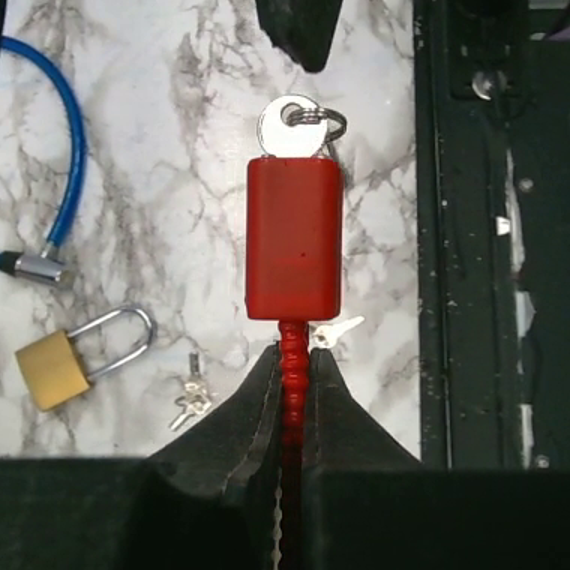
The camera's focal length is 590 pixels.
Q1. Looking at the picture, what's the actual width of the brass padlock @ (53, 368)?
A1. 4.6 cm.

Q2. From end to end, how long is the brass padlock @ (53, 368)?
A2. 11.4 cm.

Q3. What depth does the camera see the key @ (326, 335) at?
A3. 50.6 cm.

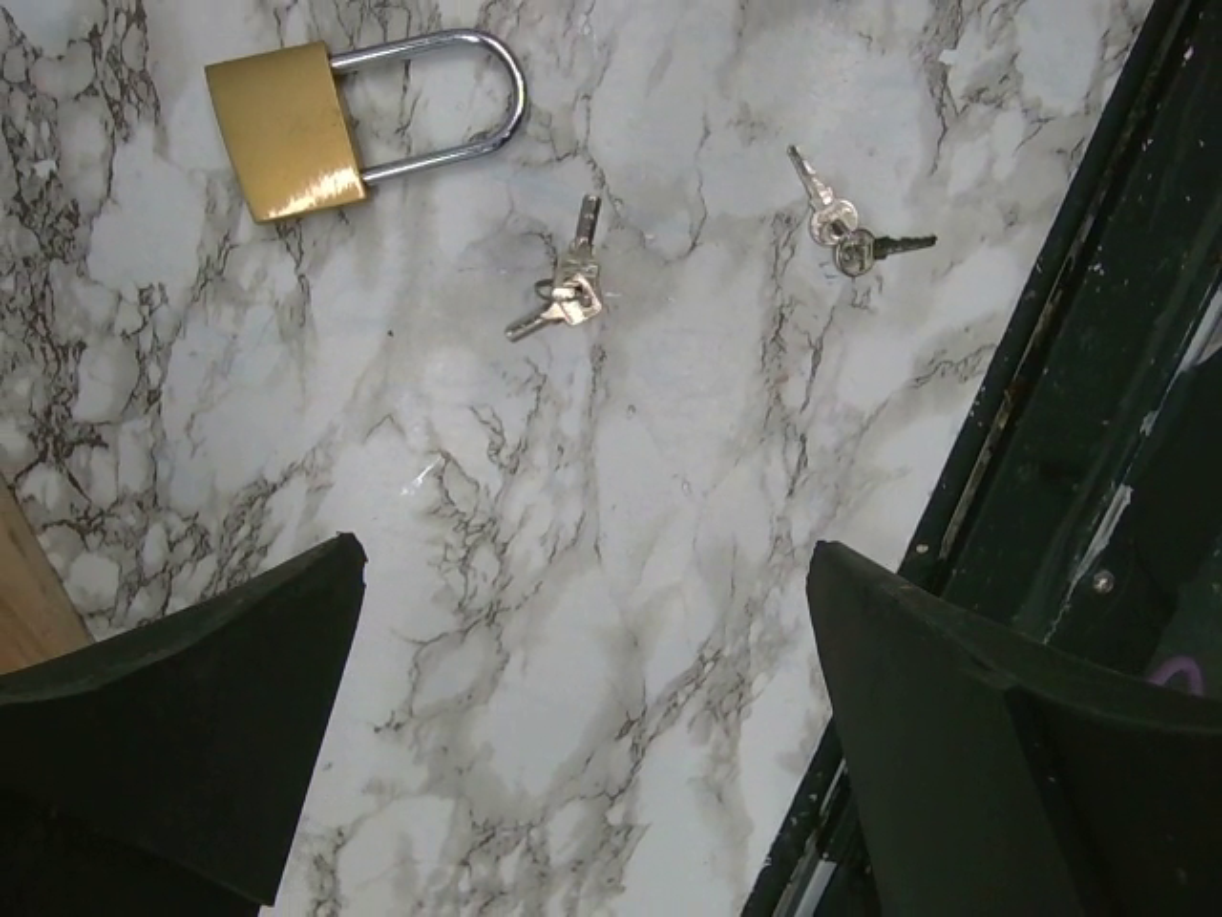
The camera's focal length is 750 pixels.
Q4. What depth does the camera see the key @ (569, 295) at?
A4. 31.4 cm.

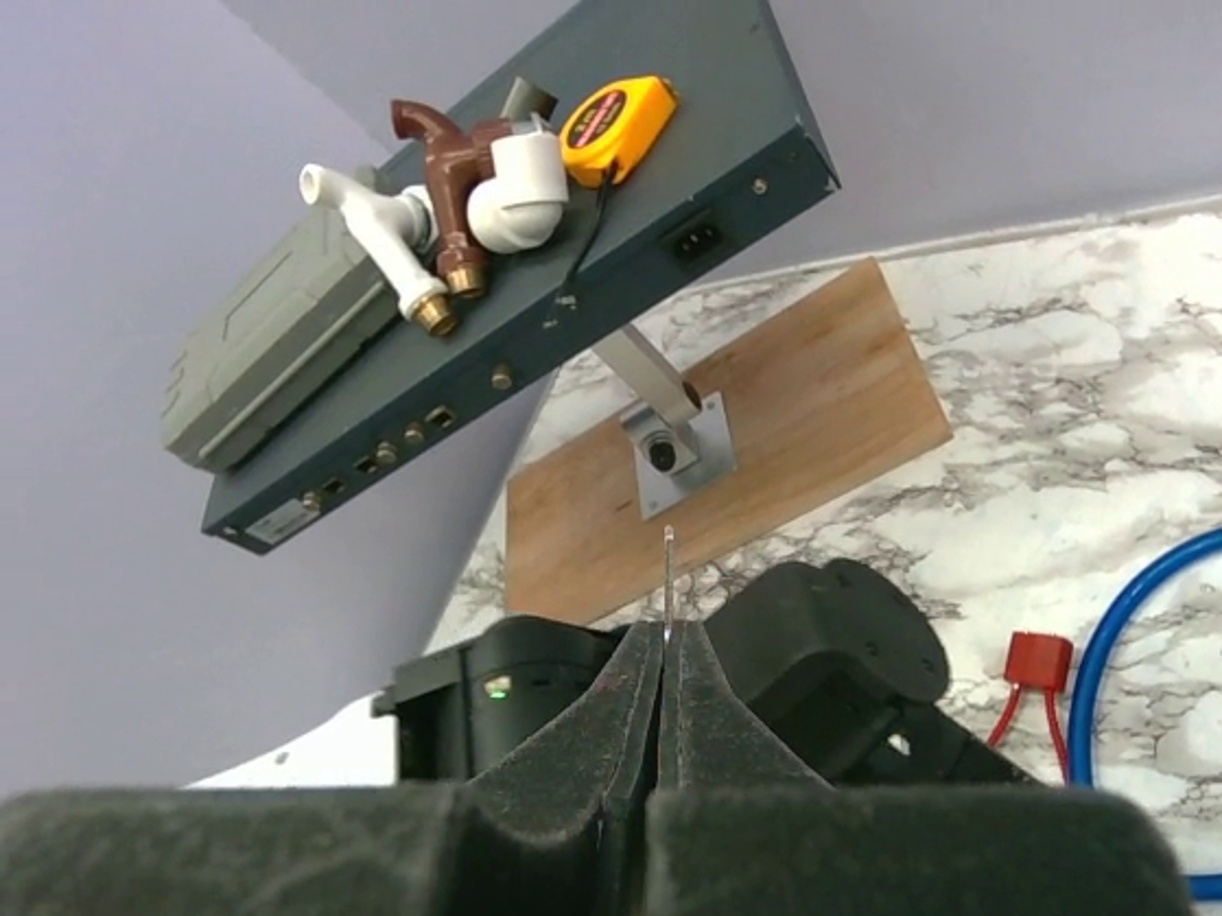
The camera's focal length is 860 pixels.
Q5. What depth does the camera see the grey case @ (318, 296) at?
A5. 48.7 cm.

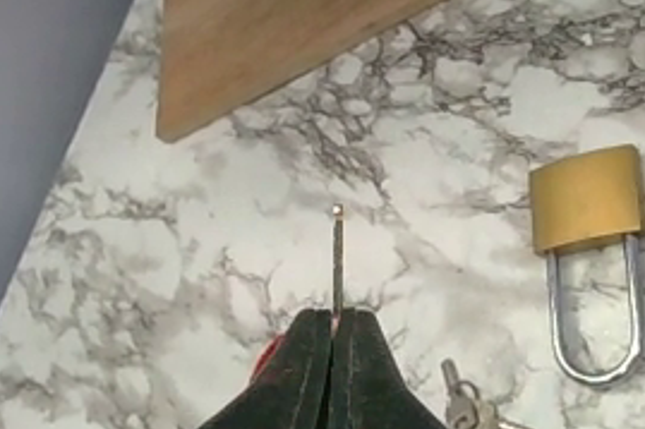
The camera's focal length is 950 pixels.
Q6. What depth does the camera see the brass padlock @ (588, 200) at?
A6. 45.9 cm.

